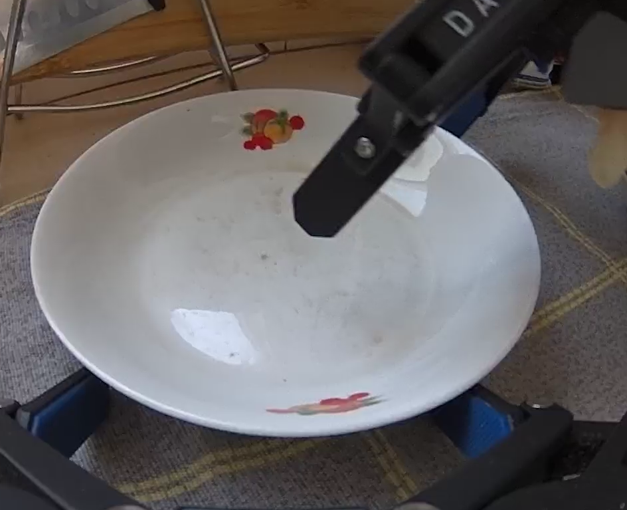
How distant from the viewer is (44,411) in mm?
95

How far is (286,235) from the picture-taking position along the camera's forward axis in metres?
0.200

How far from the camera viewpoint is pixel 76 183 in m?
0.177

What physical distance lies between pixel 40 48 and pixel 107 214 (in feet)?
0.321

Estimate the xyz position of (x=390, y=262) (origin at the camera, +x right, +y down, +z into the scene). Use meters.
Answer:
(0.030, 0.003, 0.192)

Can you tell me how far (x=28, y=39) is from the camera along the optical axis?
0.627ft

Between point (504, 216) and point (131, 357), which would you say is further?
point (504, 216)

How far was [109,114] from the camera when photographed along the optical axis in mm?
278

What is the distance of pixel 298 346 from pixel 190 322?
38mm

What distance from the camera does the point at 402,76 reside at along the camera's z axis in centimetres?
10.0

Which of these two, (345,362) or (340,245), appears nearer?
(345,362)

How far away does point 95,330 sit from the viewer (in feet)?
0.439

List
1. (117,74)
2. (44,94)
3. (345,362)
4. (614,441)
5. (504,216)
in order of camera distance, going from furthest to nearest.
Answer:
(117,74) > (44,94) > (504,216) > (345,362) > (614,441)

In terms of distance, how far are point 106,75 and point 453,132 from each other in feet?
0.798

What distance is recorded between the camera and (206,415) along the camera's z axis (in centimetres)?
10.9

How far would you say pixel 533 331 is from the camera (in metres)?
0.175

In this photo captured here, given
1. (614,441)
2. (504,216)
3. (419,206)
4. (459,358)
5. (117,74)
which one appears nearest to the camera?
(614,441)

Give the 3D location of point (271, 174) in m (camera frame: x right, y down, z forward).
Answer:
(-0.020, -0.038, 0.228)

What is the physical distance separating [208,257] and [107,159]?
62 millimetres

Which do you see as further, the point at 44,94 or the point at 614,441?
the point at 44,94

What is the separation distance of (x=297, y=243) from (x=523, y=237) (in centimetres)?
8.8

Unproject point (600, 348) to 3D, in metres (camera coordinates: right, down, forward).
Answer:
(0.114, 0.037, 0.170)

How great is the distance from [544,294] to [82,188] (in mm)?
193
